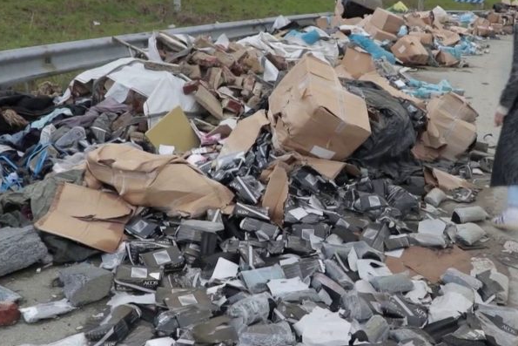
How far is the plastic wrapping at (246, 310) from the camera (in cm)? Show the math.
Opposite edges: (227, 314), (269, 302)
Actual span ≈ 22.7 cm
Apparent span = sqrt((269 - 227)^2 + (314 - 302)^2) = 44 px
Focal length ≈ 560 px
Distance = focal length * actual span / apparent span = 560 * 22.7 / 44 = 288.9 cm
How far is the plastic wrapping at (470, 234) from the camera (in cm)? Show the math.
Opposite edges: (454, 234), (486, 234)
Actual span ≈ 22.1 cm
Apparent span = 486 - 454 = 32 px
Distance = focal length * actual span / apparent span = 560 * 22.1 / 32 = 386.8 cm
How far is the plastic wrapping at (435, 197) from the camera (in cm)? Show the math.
Opposite edges: (442, 190), (429, 203)
Actual span ≈ 15.6 cm
Apparent span = sqrt((442 - 429)^2 + (203 - 190)^2) = 18 px
Distance = focal length * actual span / apparent span = 560 * 15.6 / 18 = 485.3 cm
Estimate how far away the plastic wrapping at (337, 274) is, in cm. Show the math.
Opposite edges: (323, 260), (352, 288)
Actual span ≈ 23.7 cm
Apparent span = sqrt((352 - 323)^2 + (288 - 260)^2) = 40 px
Distance = focal length * actual span / apparent span = 560 * 23.7 / 40 = 331.8 cm
